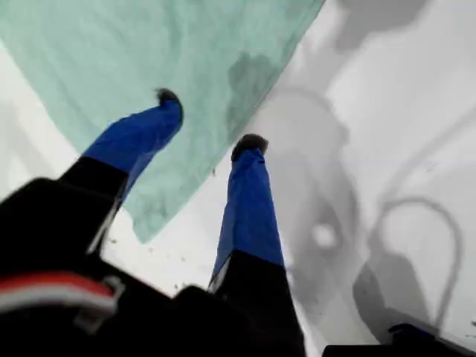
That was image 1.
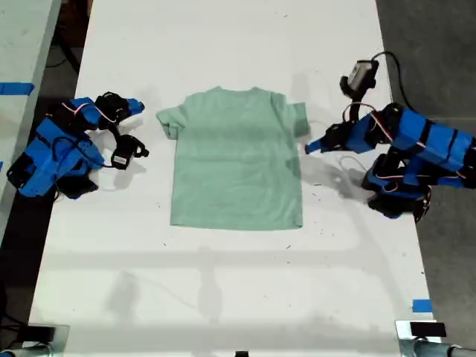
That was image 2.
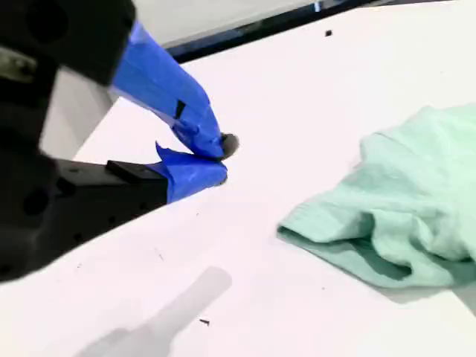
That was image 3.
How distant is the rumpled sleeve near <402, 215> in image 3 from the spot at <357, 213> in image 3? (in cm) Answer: 1.6 cm.
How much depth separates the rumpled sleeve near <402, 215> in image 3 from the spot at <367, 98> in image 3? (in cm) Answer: 18.0 cm.
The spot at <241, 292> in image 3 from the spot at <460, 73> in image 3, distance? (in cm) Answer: 30.3 cm.
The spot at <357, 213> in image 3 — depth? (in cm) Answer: 12.6 cm.
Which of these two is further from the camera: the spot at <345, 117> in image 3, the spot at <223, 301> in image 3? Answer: The spot at <345, 117> in image 3.
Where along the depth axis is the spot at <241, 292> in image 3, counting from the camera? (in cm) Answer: 12.8 cm.
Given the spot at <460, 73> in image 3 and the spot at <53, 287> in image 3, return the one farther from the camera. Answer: The spot at <460, 73> in image 3.
